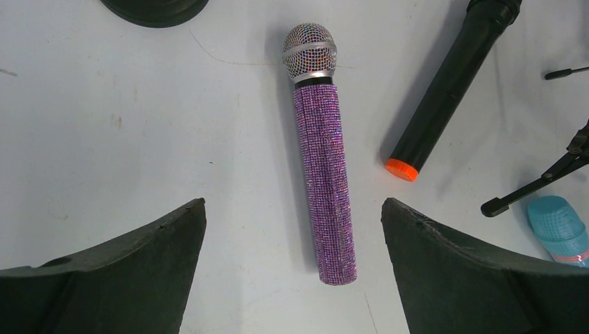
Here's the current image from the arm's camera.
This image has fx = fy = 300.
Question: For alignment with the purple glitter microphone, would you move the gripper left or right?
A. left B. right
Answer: B.

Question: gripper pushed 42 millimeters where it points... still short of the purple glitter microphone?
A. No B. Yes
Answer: B.

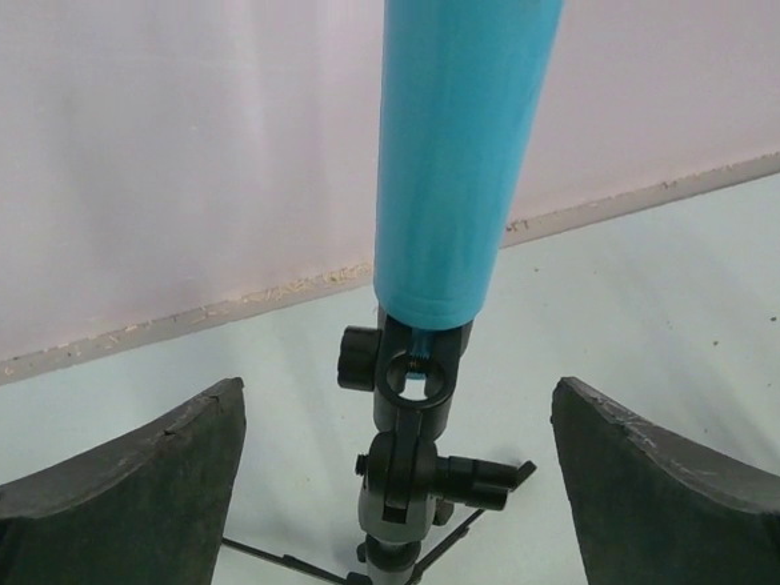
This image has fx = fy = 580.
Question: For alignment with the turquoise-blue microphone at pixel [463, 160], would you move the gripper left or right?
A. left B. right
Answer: B.

